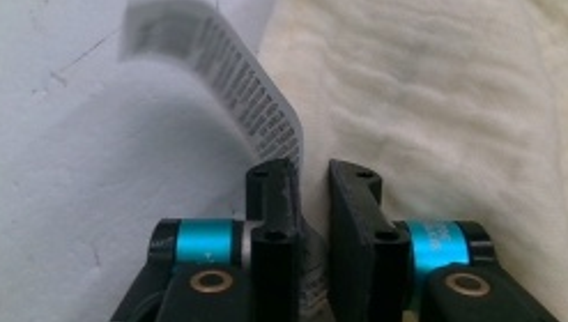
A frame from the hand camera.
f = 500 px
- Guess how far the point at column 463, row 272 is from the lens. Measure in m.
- The camera sees the point at column 463, row 272 at a depth of 0.074m.
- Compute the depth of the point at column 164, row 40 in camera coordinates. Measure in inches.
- The point at column 164, row 40 lies at roughly 4.7in from the camera.
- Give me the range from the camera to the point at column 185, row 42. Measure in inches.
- The point at column 185, row 42 lies at roughly 4.4in from the camera.
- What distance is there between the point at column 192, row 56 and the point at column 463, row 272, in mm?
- The distance from the point at column 192, row 56 to the point at column 463, row 272 is 72mm.
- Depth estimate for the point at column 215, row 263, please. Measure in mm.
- The range from the camera to the point at column 215, row 263 is 79mm.
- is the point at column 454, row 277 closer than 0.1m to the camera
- Yes.
